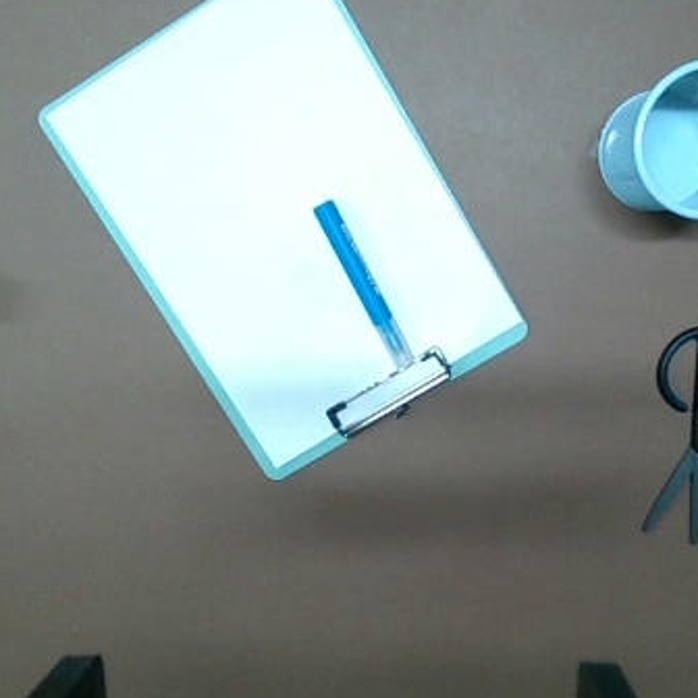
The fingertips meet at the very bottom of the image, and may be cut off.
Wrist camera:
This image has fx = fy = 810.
Operator: What's the depth of the blue marker @ (325,210) in this frame? [centimeters]
Robot: 55.2 centimeters.
Operator: What lateral correction lines the TCP up with the blue marker @ (325,210)? [centimeters]
Robot: Left 3.8 centimeters.
Operator: For pointing straight at the blue marker @ (325,210), is the needed shift up or down in the camera frame?
Robot: Up.
